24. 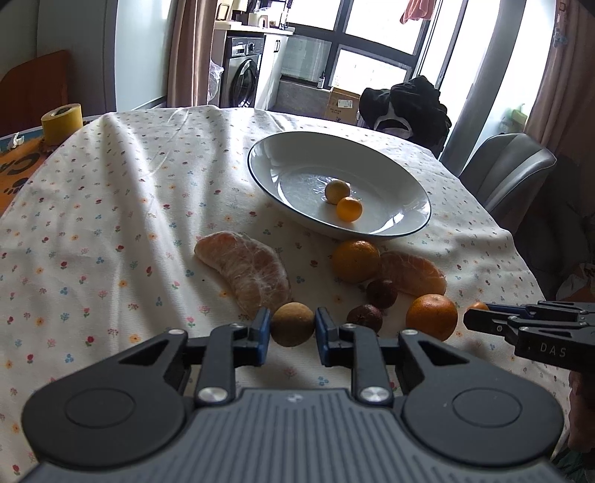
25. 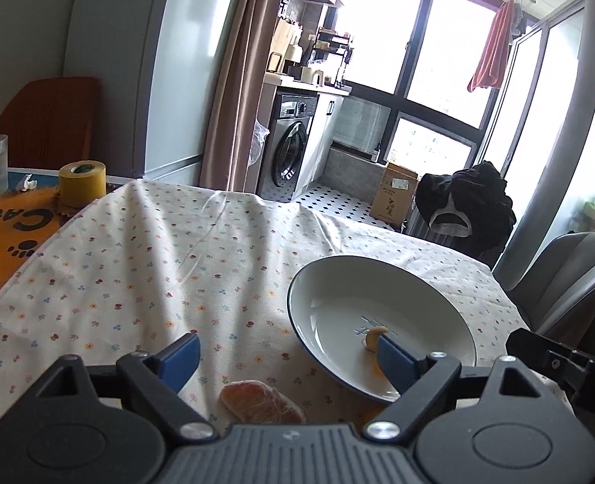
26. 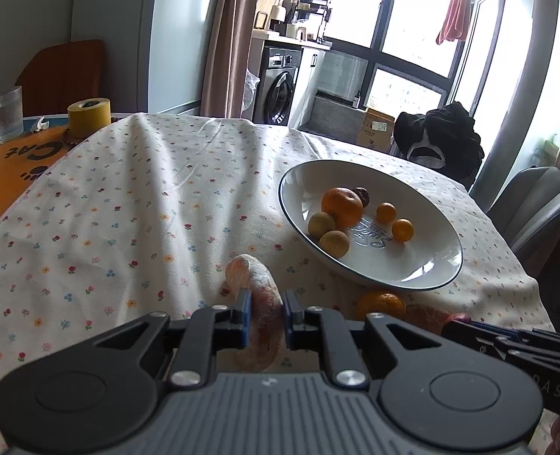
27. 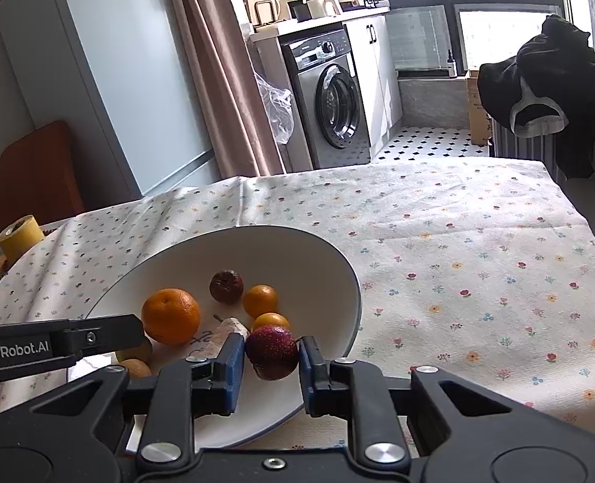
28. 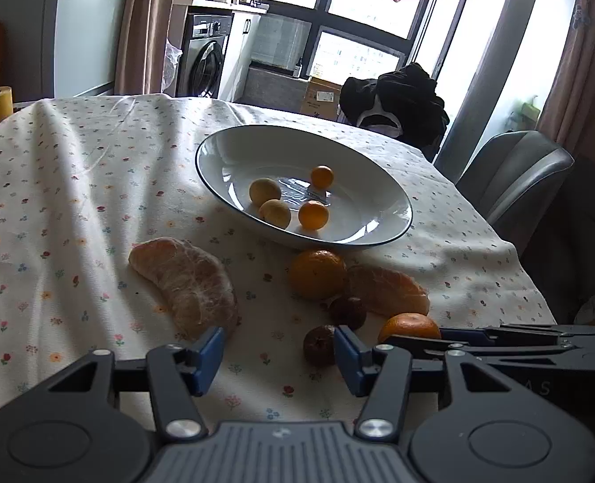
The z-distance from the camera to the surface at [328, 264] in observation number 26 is 22.5 cm.
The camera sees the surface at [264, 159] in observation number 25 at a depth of 172.8 cm.
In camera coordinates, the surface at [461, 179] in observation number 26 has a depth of 108.0 cm.
